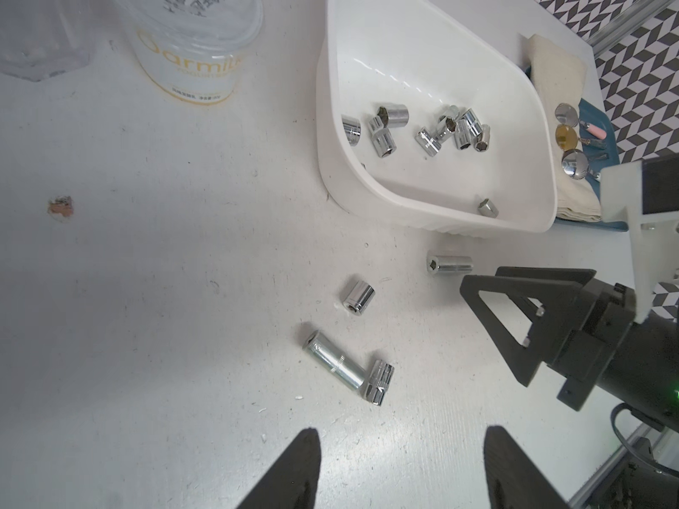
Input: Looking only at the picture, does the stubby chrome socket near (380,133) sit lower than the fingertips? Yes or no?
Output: no
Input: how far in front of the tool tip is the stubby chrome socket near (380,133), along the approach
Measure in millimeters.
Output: 229
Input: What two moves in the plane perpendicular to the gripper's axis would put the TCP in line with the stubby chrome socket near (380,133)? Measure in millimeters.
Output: left: 2 and up: 73
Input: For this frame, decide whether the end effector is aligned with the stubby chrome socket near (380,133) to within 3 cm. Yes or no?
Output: no
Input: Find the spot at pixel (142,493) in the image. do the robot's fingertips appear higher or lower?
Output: higher
